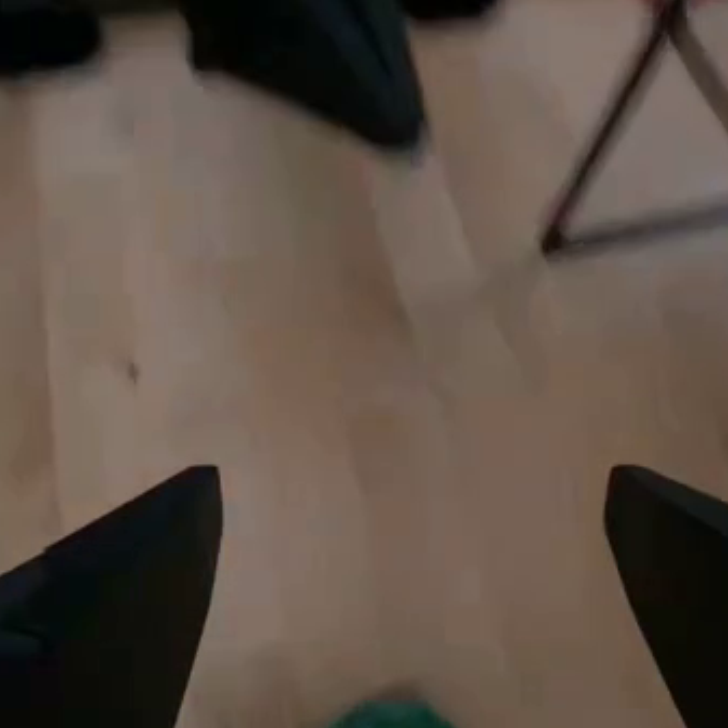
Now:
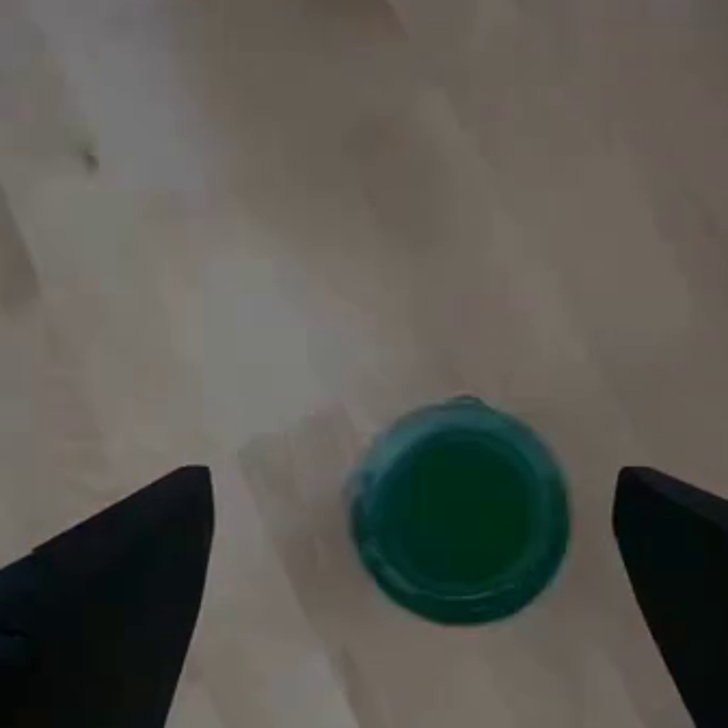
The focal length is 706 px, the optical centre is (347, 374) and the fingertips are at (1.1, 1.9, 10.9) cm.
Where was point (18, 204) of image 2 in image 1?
[58, 386]
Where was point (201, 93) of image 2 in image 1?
[241, 344]
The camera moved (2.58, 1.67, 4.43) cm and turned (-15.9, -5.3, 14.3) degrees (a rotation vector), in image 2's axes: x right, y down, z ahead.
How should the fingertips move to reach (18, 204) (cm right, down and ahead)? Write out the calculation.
Match in image 1: (58, 386)
Lens distortion: small
With the camera's turn undone = (58, 386) rotated by (15.9, 5.3, -14.3) degrees = (114, 254)
Shift in x = 114 - 18 = 96 px
Pixels from centre = 114 - 347 = -233 px
Depth = (focal length * move right - pixels from centre * move ahead) / shift = (706 * 2.58 - (-233) * 4.43) / 96 = (1821.48 - (-1032.19)) / 96 = 2853.67 / 96 = 29.7 cm
Right of the camera ~ -14.0 cm
Down from the camera ~ -7.2 cm
From the fingertips = (right, down, depth) - fingertips = (-14.0, -7.2, 29.7) - (1.1, 1.9, 10.9) = (-15.1, -9.1, 18.8) cm
Is that point where the fingertips would close? no
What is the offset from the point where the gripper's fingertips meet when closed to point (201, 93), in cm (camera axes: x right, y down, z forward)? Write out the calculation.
Match in image 1: (241, 344)
Lens distortion: small
With the camera's turn undone = (241, 344) rotated by (15.9, 5.3, -14.3) degrees = (274, 164)
Shift in x = 274 - 201 = 73 px
Pixels from centre = 274 - 347 = -73 px
Depth = (focal length * move right - pixels from centre * move ahead) / shift = (706 * 2.58 - (-73) * 4.43) / 73 = (1821.48 - (-323.39)) / 73 = 2144.87 / 73 = 29.4 cm
Right of the camera = (x - centre x) * depth / focal length = (201 - 347) * 29.4 / 706 = -6.1 cm
Down from the camera = (y - centre y) * depth / focal length = (93 - 374) * 29.4 / 706 = -11.7 cm
From the fingertips = (right, down, depth) - fingertips = (-6.1, -11.7, 29.4) - (1.1, 1.9, 10.9) = (-7.2, -13.6, 18.5) cm
Is that point where the fingertips would close? no
